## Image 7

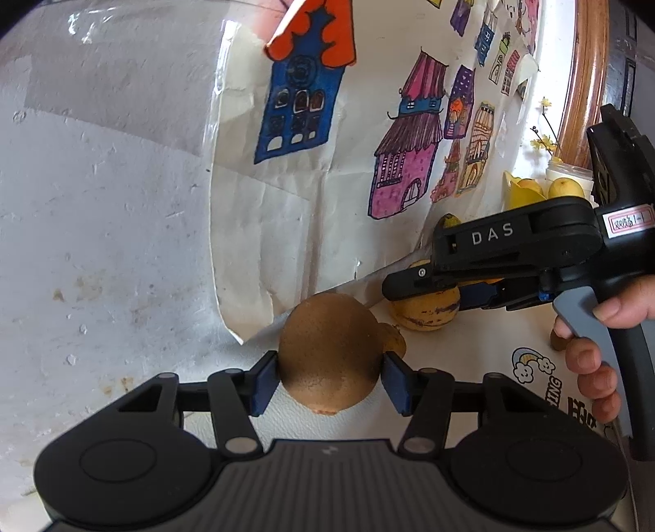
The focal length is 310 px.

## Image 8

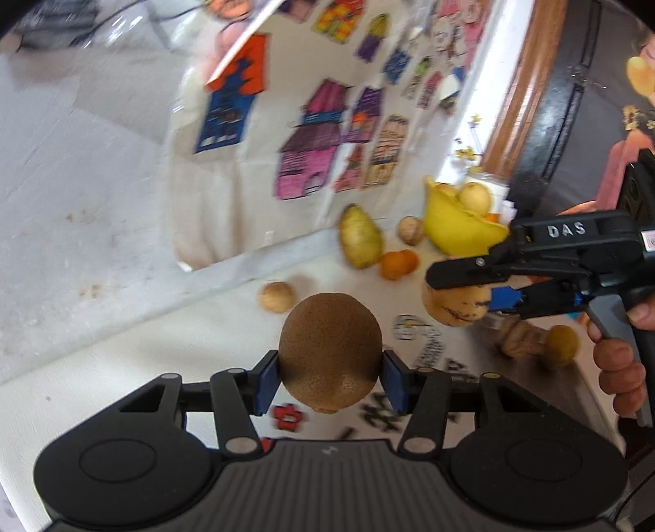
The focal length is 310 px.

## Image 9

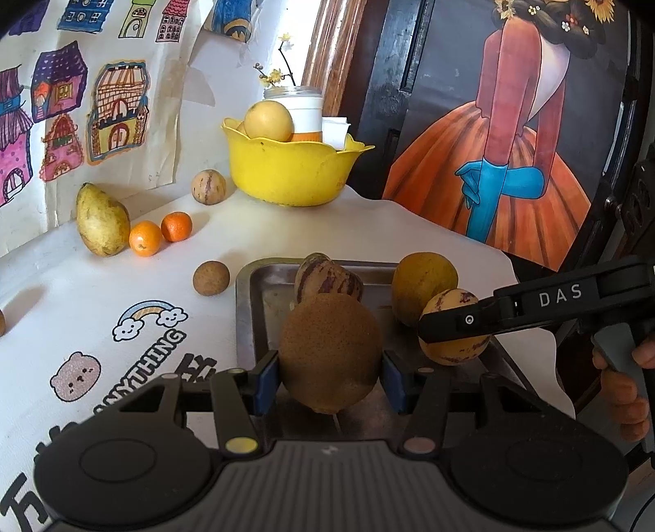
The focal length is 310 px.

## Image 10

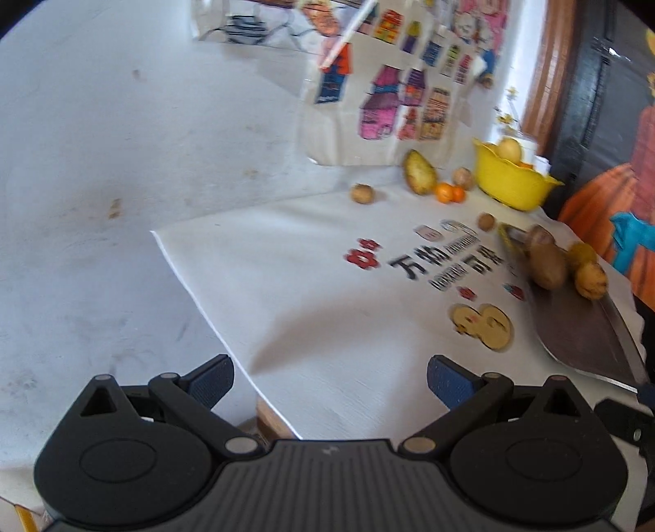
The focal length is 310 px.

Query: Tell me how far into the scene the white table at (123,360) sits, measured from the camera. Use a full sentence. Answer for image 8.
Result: Relative to the camera, the white table at (123,360) sits at a depth of 6.0 inches.
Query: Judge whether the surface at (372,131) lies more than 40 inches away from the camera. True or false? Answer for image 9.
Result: false
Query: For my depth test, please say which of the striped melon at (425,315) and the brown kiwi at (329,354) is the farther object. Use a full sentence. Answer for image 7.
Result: Given the striped melon at (425,315) and the brown kiwi at (329,354), the farther one from the lens is the striped melon.
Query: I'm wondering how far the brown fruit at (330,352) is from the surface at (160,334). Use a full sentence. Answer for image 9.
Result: The surface at (160,334) and the brown fruit at (330,352) are 4.9 inches apart.
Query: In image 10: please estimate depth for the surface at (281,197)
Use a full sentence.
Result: The surface at (281,197) appears at a camera distance of 13.6 inches.
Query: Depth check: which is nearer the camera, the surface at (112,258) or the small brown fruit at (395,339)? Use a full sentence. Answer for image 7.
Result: Of the small brown fruit at (395,339) and the surface at (112,258), the one nearer the lens is the surface at (112,258).
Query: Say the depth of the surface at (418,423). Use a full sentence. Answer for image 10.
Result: The camera sees the surface at (418,423) at a depth of 6.1 inches.
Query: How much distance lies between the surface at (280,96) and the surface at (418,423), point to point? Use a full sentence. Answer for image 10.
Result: The surface at (418,423) lies at a distance from the surface at (280,96) of about 12.1 inches.
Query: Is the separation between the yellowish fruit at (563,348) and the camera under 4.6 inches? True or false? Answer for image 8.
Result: false
